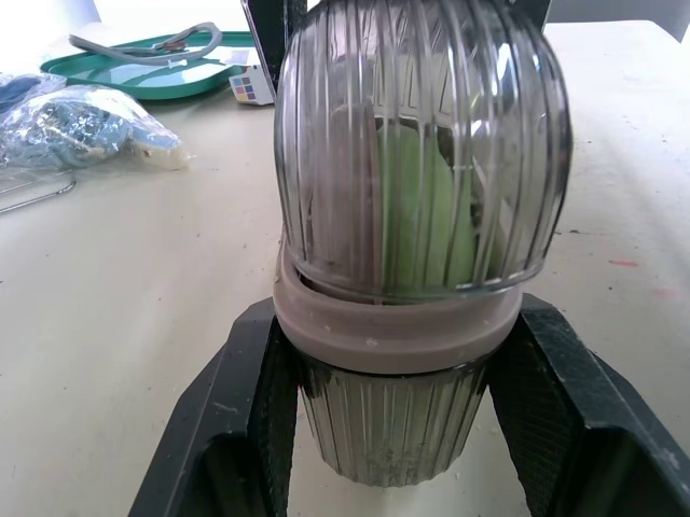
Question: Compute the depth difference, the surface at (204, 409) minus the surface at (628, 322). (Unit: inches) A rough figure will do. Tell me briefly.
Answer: Close to -4 inches.

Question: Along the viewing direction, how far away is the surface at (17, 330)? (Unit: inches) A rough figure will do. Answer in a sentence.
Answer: I'd estimate 7 inches.

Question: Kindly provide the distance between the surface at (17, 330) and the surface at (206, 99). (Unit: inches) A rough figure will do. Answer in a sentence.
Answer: It's about 11 inches.

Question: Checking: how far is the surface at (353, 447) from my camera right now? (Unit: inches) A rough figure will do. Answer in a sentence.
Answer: That's 3 inches.

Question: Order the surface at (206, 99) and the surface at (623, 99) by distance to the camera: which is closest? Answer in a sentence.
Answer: That would be the surface at (623, 99).

